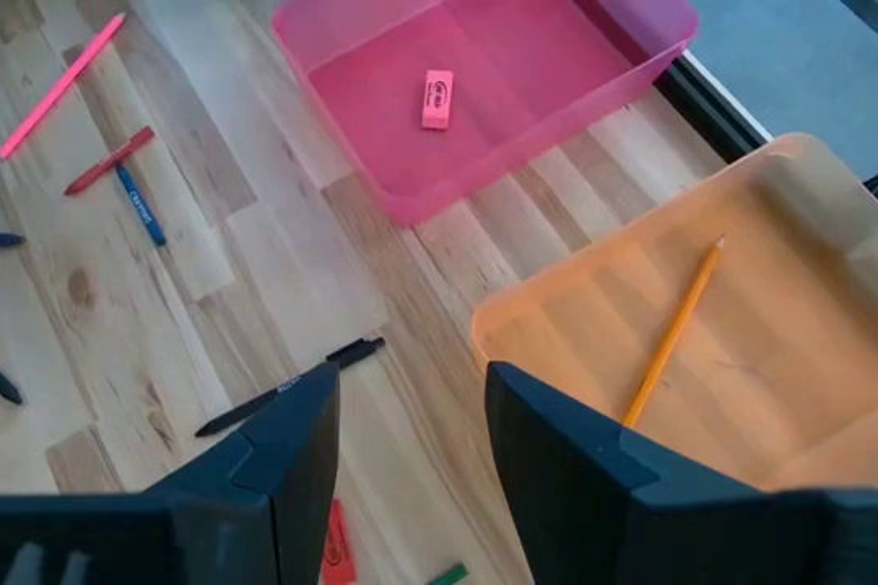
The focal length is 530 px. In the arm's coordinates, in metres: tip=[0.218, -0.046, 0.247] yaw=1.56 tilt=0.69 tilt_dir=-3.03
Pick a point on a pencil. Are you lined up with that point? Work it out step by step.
Pencil: at (693, 294)
Going straight down, the gripper lands at: (424, 443)
Gap right in the image ≈ 0.190 m
Gap up in the image ≈ 0.099 m
Image right, in the arm's axes = (cos(yaw), sin(yaw)) = (cos(1.56), sin(1.56)) = (0.011, 1.000)
Image up, in the arm's axes = (-sin(yaw), cos(yaw)) = (-1.000, 0.011)
Move = gap right × image right + gap up × image up = 0.190 × (0.011, 1.000) + 0.099 × (-1.000, 0.011) = (-0.097, 0.191) m
Goal = tip + move = (0.218, -0.046) + (-0.097, 0.191) = (0.121, 0.145) m
Distance to move = √((-0.097)² + 0.191²) = 0.214 m
Lined up (within 0.02 m)? 0.214 ≥ 0.02, so no
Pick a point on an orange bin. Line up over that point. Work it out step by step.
Orange bin: at (761, 407)
Going straight down, the gripper lands at: (424, 443)
Gap right in the image ≈ 0.224 m
Gap up in the image ≈ 0.022 m
Image right, in the arm's axes = (cos(yaw), sin(yaw)) = (cos(1.56), sin(1.56)) = (0.011, 1.000)
Image up, in the arm's axes = (-sin(yaw), cos(yaw)) = (-1.000, 0.011)
Move = gap right × image right + gap up × image up = 0.224 × (0.011, 1.000) + 0.022 × (-1.000, 0.011) = (-0.020, 0.224) m
Goal = tip + move = (0.218, -0.046) + (-0.020, 0.224) = (0.198, 0.178) m
Distance to move = √((-0.020)² + 0.224²) = 0.225 m
Lined up before the move (within 0.02 m)? 0.225 ≥ 0.02, so no
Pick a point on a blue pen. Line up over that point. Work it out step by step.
Blue pen: at (140, 205)
Going straight down, the gripper lands at: (424, 443)
Gap right in the image ≈ -0.219 m
Gap up in the image ≈ 0.181 m
Image right, in the arm's axes = (cos(yaw), sin(yaw)) = (cos(1.56), sin(1.56)) = (0.011, 1.000)
Image up, in the arm's axes = (-sin(yaw), cos(yaw)) = (-1.000, 0.011)
Move = gap right × image right + gap up × image up = -0.219 × (0.011, 1.000) + 0.181 × (-1.000, 0.011) = (-0.183, -0.217) m
Goal = tip + move = (0.218, -0.046) + (-0.183, -0.217) = (0.035, -0.263) m
Distance to move = √((-0.183)² + (-0.217)²) = 0.284 m
Lined up before the move (within 0.02 m)? 0.284 ≥ 0.02, so no
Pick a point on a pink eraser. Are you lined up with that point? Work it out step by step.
Pink eraser: at (441, 78)
Going straight down, the gripper lands at: (424, 443)
Gap right in the image ≈ 0.022 m
Gap up in the image ≈ 0.284 m
Image right, in the arm's axes = (cos(yaw), sin(yaw)) = (cos(1.56), sin(1.56)) = (0.011, 1.000)
Image up, in the arm's axes = (-sin(yaw), cos(yaw)) = (-1.000, 0.011)
Move = gap right × image right + gap up × image up = 0.022 × (0.011, 1.000) + 0.284 × (-1.000, 0.011) = (-0.284, 0.025) m
Goal = tip + move = (0.218, -0.046) + (-0.284, 0.025) = (-0.066, -0.021) m
Distance to move = √((-0.284)² + 0.025²) = 0.285 m
Lined up (within 0.02 m)? 0.285 ≥ 0.02, so no
